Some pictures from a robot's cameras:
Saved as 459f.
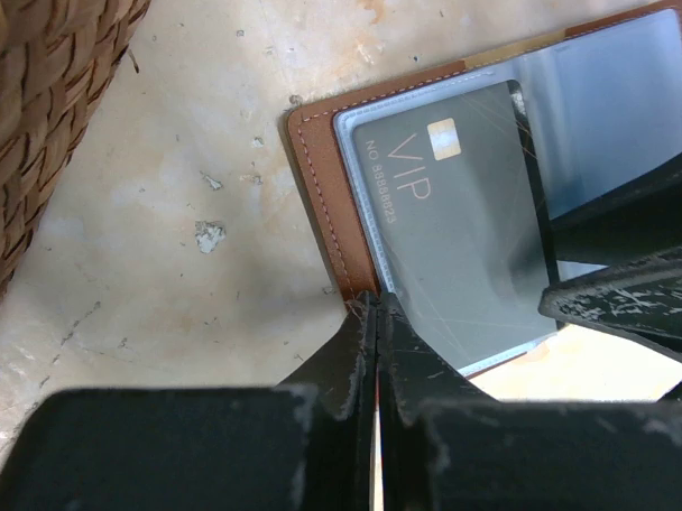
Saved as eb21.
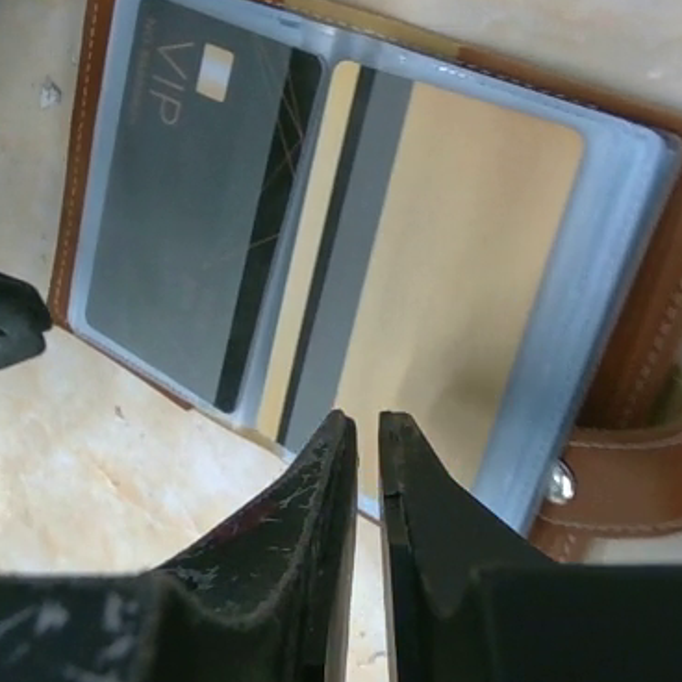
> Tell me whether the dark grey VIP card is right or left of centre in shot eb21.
left
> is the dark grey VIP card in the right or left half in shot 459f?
right
